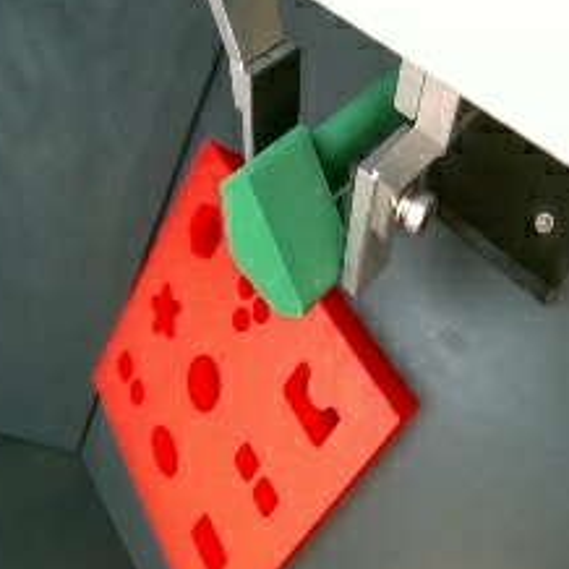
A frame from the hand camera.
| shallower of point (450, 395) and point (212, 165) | point (450, 395) |
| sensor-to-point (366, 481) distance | 31.3cm |
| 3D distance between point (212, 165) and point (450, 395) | 22.9cm |
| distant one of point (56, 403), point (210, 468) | point (56, 403) |
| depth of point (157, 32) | 38.8cm |
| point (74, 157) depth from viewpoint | 41.0cm |
